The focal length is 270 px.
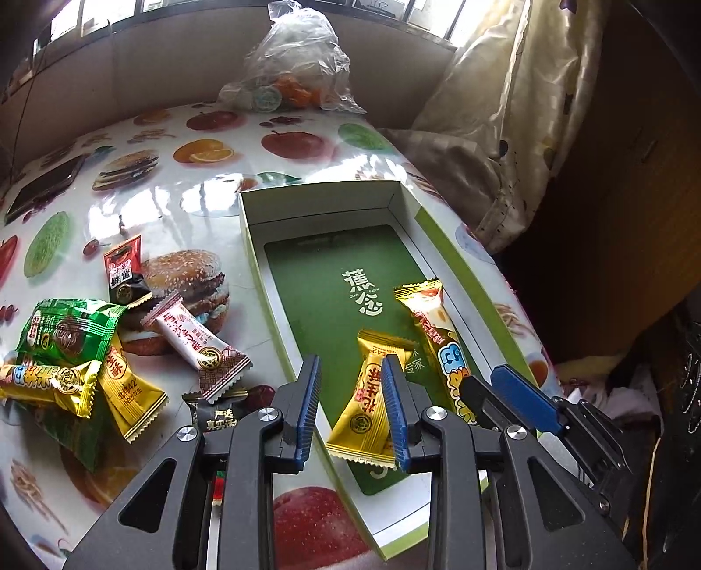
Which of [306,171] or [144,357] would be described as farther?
[306,171]

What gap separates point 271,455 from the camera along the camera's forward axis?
6.4 cm

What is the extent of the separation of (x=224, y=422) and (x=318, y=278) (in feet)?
0.39

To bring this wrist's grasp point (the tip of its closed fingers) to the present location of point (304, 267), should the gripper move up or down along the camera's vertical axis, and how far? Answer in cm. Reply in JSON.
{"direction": "up", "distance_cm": 5.5}

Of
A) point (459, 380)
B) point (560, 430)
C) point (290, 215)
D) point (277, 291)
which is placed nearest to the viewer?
point (560, 430)

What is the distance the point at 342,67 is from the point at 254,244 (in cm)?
31.7

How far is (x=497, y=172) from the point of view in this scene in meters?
0.50

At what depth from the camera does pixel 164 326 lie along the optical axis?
132 mm

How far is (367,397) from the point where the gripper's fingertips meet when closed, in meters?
0.03

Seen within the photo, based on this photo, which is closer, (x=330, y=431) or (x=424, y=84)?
(x=330, y=431)

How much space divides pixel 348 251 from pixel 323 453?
0.15m

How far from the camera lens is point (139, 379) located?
112mm

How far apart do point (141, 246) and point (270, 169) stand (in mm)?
157

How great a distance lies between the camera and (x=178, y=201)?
0.681ft

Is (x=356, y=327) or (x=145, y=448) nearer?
(x=145, y=448)

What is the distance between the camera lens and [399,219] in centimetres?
25.1

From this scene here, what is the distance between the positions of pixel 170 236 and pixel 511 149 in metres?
0.61

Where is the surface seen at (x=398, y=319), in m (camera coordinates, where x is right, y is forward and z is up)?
(0.036, 0.194, -0.018)

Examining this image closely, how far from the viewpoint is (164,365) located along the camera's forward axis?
0.14 meters

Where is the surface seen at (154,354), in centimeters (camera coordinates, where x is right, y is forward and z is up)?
(-12.4, 13.7, -3.8)

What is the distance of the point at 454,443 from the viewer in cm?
6.4

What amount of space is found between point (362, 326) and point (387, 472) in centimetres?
9.8

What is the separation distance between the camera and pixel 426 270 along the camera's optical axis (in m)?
0.23

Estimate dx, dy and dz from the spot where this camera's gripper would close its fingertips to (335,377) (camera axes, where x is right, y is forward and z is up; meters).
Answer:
(-0.008, 0.030, -0.016)

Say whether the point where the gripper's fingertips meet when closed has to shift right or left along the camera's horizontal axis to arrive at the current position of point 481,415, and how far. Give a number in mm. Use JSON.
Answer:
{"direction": "right", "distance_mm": 68}

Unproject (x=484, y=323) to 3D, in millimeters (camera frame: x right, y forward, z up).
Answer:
(105, 189, -22)

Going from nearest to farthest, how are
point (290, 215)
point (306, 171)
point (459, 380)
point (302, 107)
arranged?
point (459, 380), point (290, 215), point (306, 171), point (302, 107)
